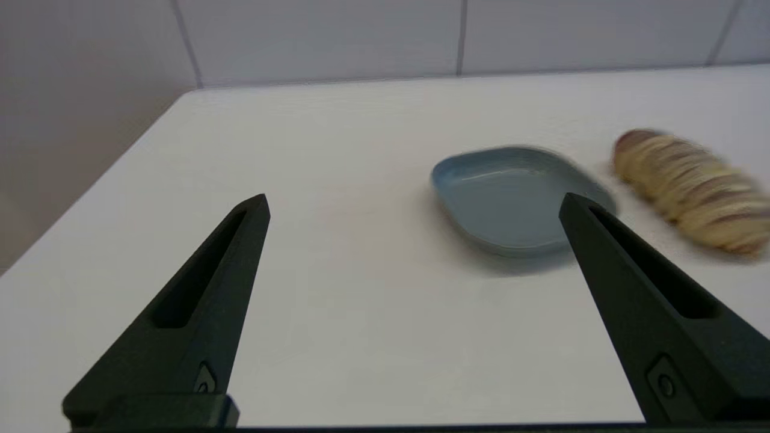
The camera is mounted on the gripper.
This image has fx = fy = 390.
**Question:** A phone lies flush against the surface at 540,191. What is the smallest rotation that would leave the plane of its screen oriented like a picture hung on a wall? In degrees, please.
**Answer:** 88

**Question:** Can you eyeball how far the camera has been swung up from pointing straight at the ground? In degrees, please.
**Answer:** 52

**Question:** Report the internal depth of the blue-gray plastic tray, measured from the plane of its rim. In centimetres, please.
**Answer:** 1.8

